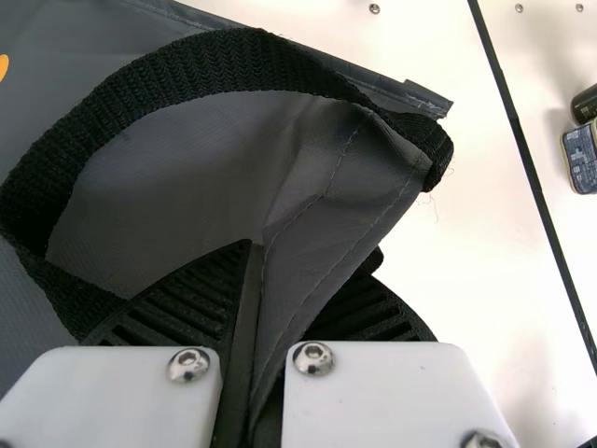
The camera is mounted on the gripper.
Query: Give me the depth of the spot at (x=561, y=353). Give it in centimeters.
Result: 43.8 centimeters from the camera.
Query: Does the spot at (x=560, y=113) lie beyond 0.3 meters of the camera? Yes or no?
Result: Yes
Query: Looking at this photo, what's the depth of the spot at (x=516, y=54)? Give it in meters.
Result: It's roughly 0.515 meters from the lens.
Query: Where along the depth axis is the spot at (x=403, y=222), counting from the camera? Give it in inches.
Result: I'd say 16.0 inches.
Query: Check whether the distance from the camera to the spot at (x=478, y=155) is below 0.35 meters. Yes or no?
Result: No
